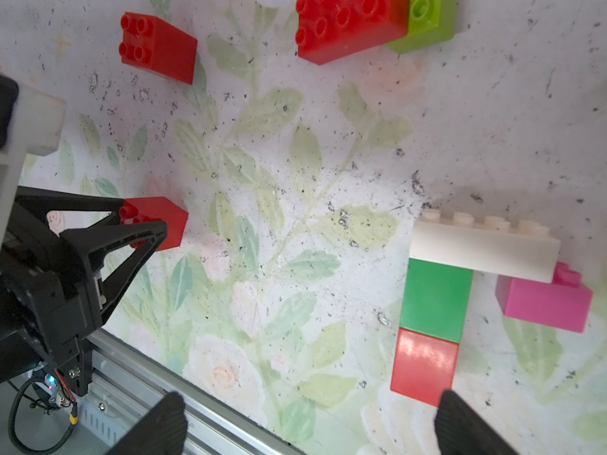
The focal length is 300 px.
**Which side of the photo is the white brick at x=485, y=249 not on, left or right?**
left

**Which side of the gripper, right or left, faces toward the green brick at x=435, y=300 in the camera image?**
right

